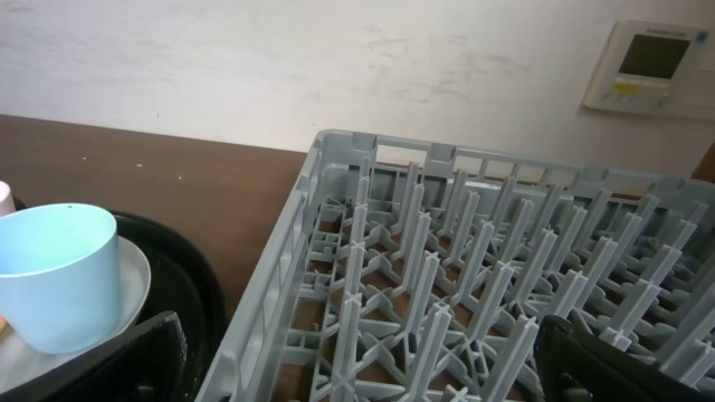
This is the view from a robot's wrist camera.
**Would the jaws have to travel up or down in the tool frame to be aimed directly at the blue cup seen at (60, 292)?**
Down.

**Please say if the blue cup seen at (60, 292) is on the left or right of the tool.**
Left.

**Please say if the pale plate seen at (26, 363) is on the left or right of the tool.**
Left.

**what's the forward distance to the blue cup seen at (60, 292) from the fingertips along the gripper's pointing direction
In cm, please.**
Approx. 10 centimetres.

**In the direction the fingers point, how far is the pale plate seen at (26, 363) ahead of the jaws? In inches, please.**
Approx. 4 inches.

